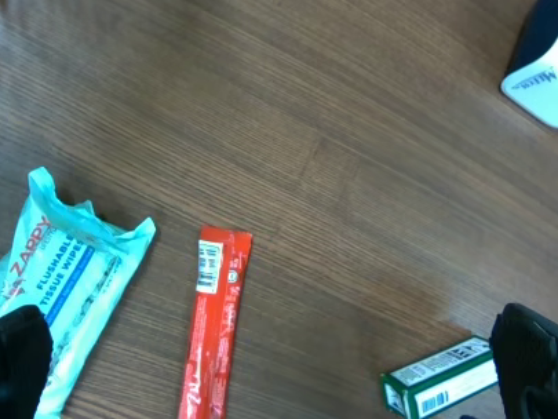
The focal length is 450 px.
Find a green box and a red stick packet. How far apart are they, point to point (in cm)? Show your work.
Green box: pixel (445, 378), depth ≈ 31.5 cm
Red stick packet: pixel (225, 246), depth ≈ 29.6 cm
Difference in the image plane ≈ 18.2 cm
Depth difference = 31.5 - 29.6 = 1.9 cm
Distance = √(difference in the image plane² + depth difference²) = √(18.2² + 1.9²) = 18.3 cm
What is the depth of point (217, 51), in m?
0.317
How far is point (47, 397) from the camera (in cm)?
24.1
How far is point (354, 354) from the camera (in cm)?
32.9
